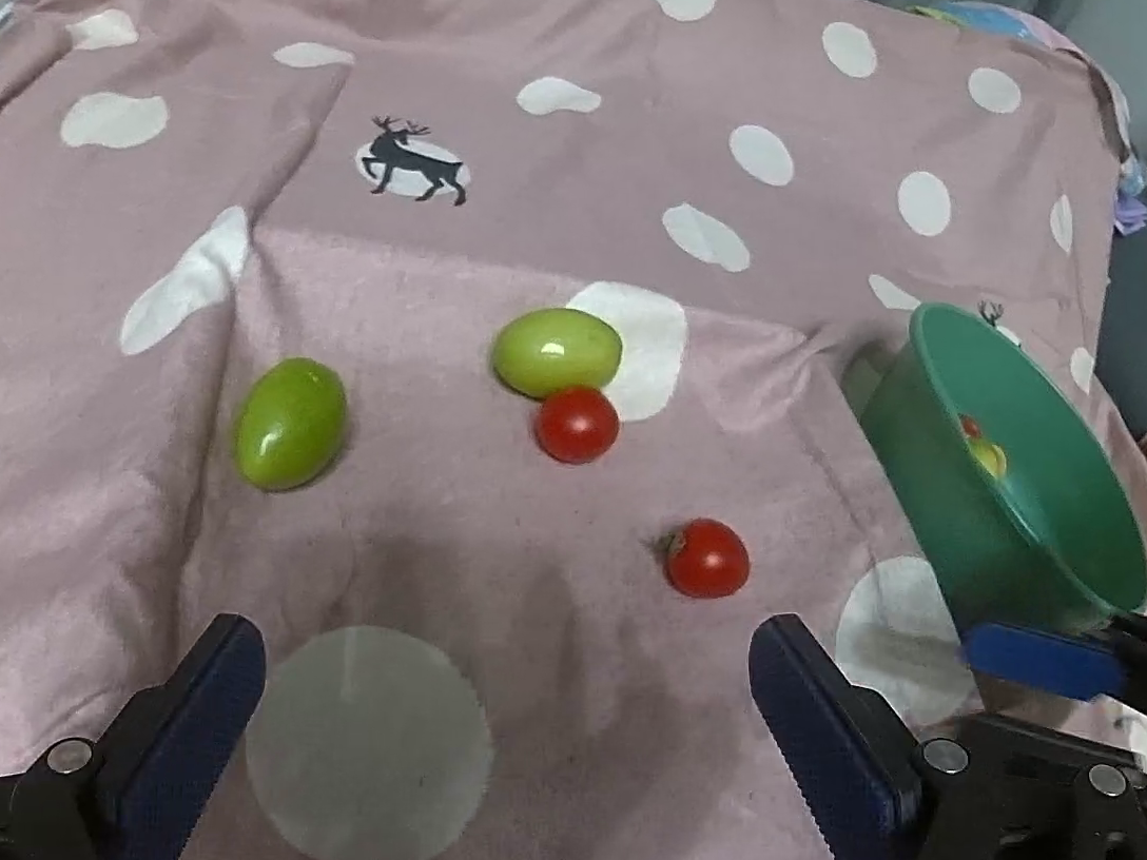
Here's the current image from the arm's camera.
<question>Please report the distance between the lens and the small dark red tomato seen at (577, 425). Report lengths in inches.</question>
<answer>It's about 9.3 in away.</answer>
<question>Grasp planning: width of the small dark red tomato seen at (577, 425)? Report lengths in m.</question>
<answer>Close to 0.030 m.</answer>
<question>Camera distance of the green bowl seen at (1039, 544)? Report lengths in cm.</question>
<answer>18.6 cm or so.</answer>
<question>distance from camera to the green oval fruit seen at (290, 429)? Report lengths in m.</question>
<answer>Depth: 0.185 m.</answer>
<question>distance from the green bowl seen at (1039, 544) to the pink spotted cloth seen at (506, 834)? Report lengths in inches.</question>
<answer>Around 8.6 in.</answer>
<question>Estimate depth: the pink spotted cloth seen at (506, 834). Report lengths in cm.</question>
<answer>15.3 cm, roughly.</answer>
